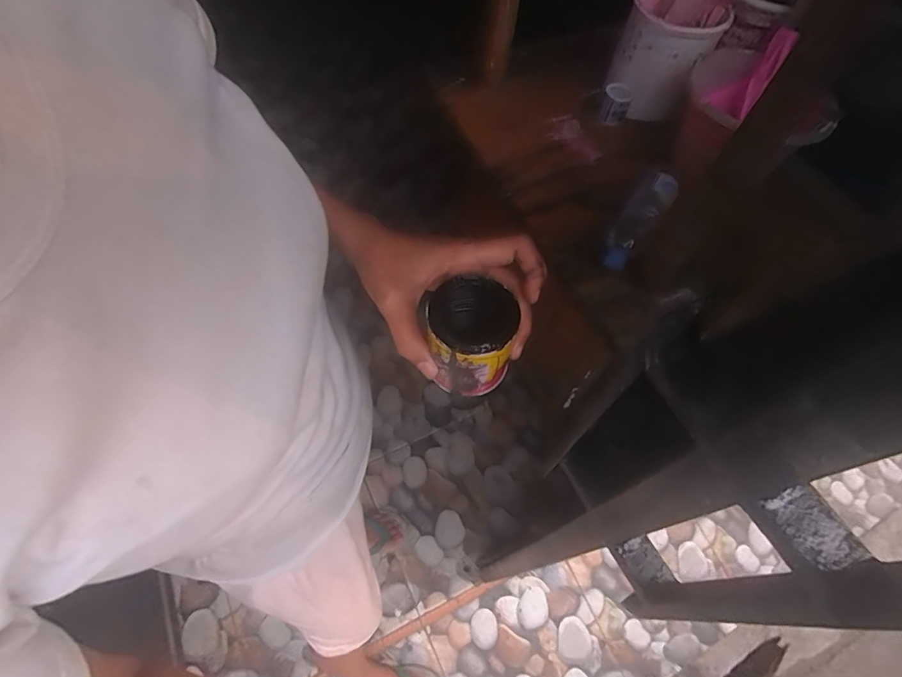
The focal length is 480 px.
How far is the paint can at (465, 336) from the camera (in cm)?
31.3
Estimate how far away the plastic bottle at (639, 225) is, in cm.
81.5
